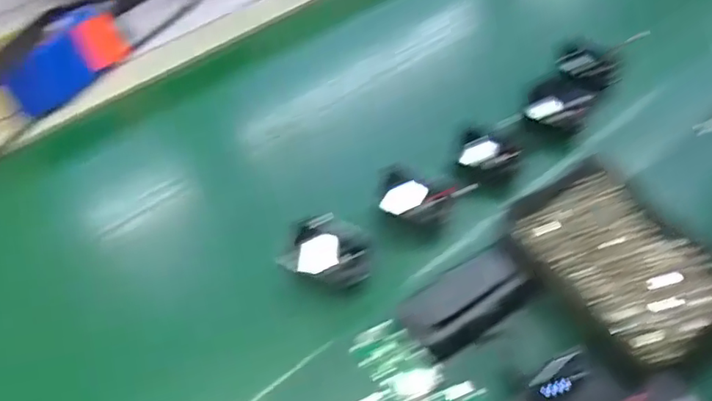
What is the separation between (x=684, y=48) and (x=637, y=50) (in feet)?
0.265

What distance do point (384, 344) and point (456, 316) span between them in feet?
0.194

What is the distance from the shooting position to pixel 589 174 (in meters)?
0.493

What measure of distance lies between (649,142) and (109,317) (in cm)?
73.8

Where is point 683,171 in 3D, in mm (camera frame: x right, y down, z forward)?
(423, -38, 751)

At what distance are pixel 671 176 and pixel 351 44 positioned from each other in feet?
1.550

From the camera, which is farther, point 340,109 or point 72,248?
point 340,109

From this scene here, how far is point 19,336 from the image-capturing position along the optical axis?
24.99 inches

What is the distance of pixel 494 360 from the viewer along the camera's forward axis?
0.446 metres

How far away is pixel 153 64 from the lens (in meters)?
0.709

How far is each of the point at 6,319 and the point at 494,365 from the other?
52.1 cm

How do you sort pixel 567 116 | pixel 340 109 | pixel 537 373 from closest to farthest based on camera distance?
1. pixel 537 373
2. pixel 567 116
3. pixel 340 109

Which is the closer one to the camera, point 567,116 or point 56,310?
point 567,116

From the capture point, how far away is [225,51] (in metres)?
0.747

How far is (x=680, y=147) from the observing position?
2.442 feet

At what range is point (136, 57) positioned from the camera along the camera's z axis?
698 mm

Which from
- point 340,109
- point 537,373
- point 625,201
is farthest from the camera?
point 340,109

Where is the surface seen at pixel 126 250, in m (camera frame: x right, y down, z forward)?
(-0.284, 0.062, 0.719)

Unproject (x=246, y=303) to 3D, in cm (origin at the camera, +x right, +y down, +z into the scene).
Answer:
(-14.8, 13.9, 78.3)

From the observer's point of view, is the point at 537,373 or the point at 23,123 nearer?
the point at 537,373

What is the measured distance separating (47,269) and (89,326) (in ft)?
0.263

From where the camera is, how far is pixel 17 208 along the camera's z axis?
64.2 centimetres

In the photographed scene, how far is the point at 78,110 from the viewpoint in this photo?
67.0 centimetres
